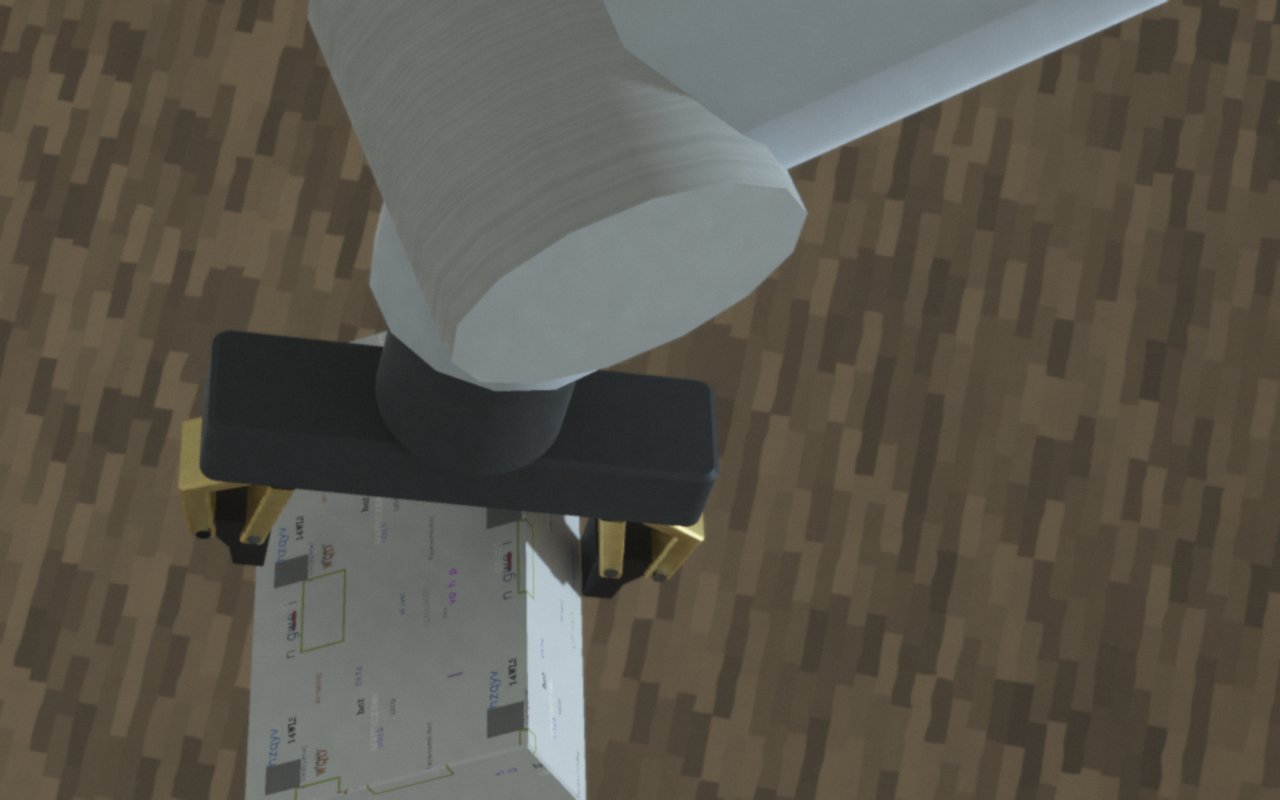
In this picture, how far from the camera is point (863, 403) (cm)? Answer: 234
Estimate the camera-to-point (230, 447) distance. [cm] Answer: 90
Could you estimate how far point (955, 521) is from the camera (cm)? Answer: 230
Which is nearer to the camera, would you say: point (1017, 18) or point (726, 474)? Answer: point (1017, 18)
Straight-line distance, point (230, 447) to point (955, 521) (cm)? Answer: 144
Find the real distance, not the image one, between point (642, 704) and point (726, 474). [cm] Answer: 18
